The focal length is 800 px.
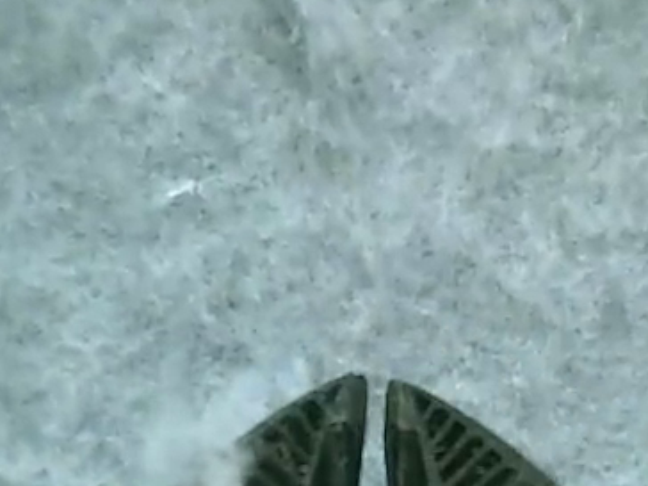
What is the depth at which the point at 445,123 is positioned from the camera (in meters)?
0.140

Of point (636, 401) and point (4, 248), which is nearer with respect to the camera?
point (636, 401)

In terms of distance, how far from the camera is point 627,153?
13.4cm

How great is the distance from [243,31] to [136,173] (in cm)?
3.2

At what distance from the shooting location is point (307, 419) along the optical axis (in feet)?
0.372

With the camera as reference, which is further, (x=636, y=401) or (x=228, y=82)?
(x=228, y=82)

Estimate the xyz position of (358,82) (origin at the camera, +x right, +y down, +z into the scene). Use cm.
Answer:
(0.6, -2.9, 14.4)

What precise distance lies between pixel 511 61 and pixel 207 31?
55mm

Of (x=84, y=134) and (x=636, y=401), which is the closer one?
(x=636, y=401)

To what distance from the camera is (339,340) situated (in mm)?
137

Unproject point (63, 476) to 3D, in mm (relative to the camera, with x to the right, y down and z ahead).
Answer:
(-43, 39, 141)

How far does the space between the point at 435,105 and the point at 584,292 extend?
0.042 meters

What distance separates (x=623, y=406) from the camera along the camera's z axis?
0.128 metres

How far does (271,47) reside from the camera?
0.148m

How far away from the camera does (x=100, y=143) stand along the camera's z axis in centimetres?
15.0

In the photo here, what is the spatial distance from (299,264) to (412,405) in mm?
34

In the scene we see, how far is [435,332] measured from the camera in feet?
0.442

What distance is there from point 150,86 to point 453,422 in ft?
0.268

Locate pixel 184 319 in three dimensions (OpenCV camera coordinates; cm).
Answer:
(-2.4, 1.3, 14.2)

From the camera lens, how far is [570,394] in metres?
0.129

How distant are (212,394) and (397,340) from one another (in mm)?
33
